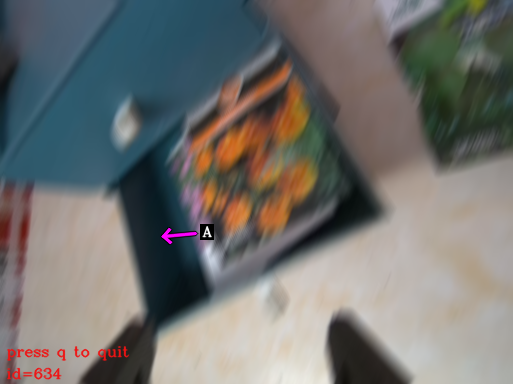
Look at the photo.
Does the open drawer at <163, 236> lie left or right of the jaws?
left
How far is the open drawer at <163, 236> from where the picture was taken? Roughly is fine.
26 cm
